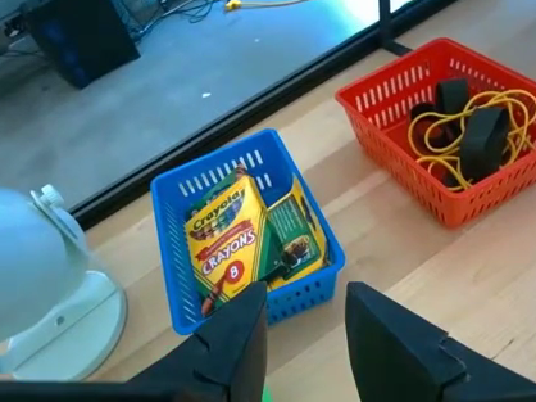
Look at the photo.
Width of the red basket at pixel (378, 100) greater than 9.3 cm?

yes

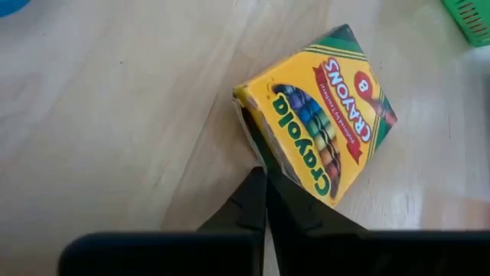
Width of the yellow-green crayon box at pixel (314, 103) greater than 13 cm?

no

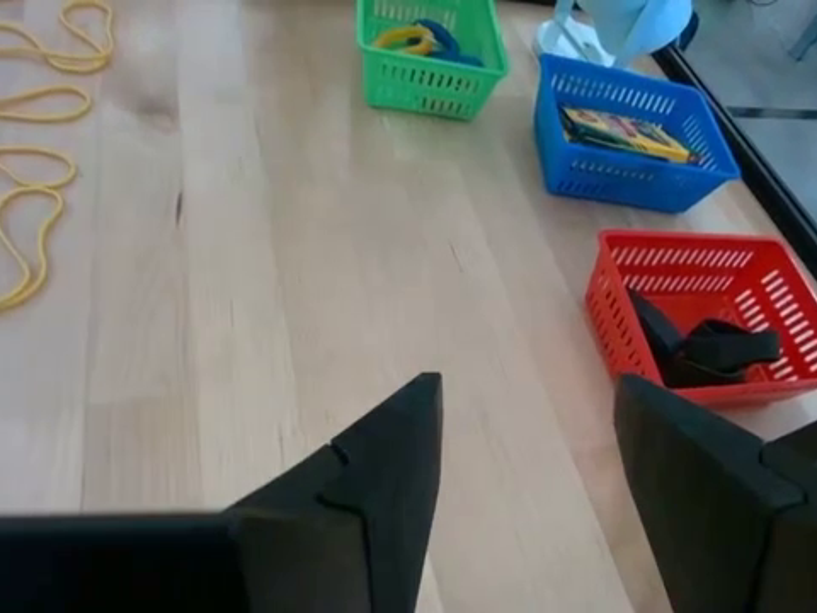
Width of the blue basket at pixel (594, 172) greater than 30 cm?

no

